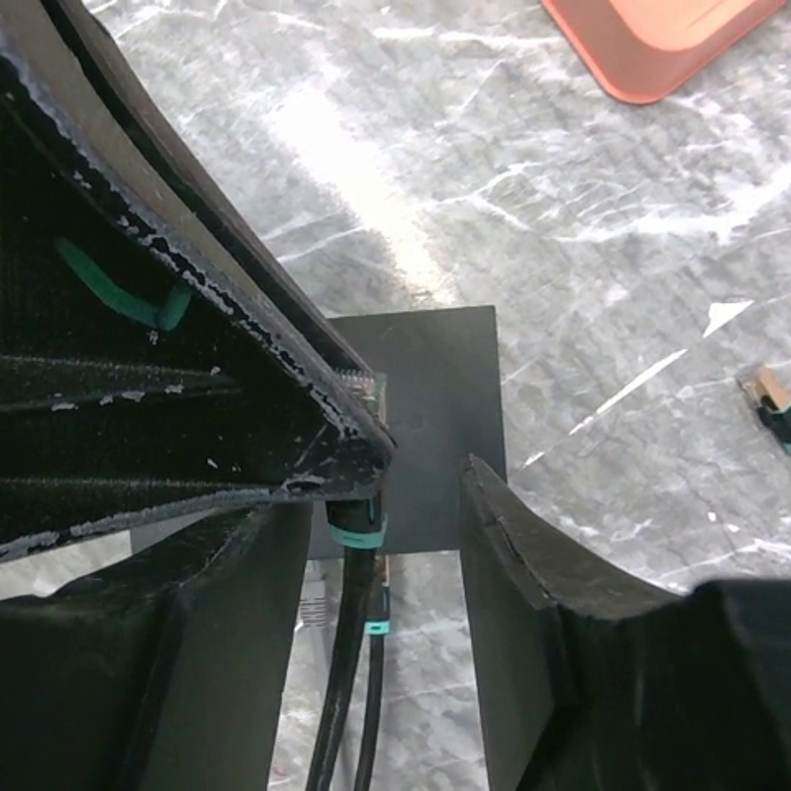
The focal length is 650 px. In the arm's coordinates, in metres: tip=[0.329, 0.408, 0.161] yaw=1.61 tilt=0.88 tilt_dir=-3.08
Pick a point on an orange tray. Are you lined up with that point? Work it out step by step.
Orange tray: at (643, 48)
Where the gripper would land if lowered straight down: (381, 472)
Gap right in the image ≈ 0.095 m
Gap up in the image ≈ 0.152 m
Image right, in the arm's axes = (cos(yaw), sin(yaw)) = (cos(1.61), sin(1.61)) = (-0.039, 0.999)
Image up, in the arm's axes = (-sin(yaw), cos(yaw)) = (-0.999, -0.039)
Move = gap right · image right + gap up · image up = 0.095 · (-0.039, 0.999) + 0.152 · (-0.999, -0.039) = (-0.156, 0.089) m
New position = tip + move = (0.329, 0.408) + (-0.156, 0.089) = (0.173, 0.497) m
Length of the move = √((-0.156)² + 0.089²) = 0.180 m
Lined up (within 0.02 m)? 0.180 ≥ 0.02, so no
